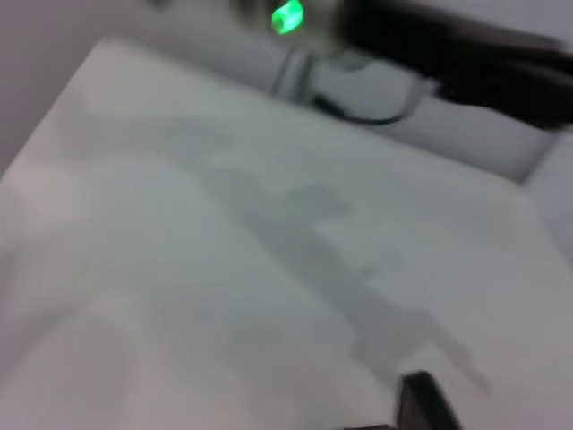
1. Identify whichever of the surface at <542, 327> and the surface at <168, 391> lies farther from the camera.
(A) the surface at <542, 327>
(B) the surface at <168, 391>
(A)
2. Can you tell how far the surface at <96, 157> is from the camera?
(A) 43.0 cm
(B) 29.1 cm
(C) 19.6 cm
(A)
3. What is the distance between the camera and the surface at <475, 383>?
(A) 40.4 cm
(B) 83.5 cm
(A)
